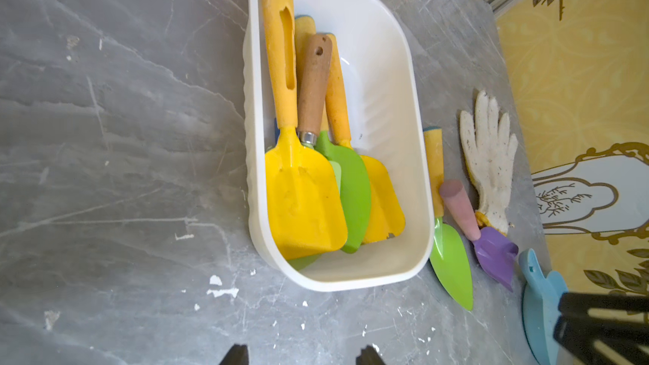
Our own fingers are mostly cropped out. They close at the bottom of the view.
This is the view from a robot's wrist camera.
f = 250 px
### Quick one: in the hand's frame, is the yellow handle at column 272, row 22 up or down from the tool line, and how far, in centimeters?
Move the gripper 12.5 cm up.

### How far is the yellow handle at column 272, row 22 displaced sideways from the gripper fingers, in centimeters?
From here, 1.8 cm to the left.

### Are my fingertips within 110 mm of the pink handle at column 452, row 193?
no

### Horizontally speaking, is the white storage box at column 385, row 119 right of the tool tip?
yes

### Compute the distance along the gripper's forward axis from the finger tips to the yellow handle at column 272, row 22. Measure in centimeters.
The yellow handle at column 272, row 22: 16.7 cm.

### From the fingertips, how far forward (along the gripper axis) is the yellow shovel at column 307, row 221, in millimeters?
123 mm from the fingertips.

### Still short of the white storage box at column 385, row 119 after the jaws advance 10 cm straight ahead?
yes

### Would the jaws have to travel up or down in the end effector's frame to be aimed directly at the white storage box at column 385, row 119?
It's up in the gripper's frame.

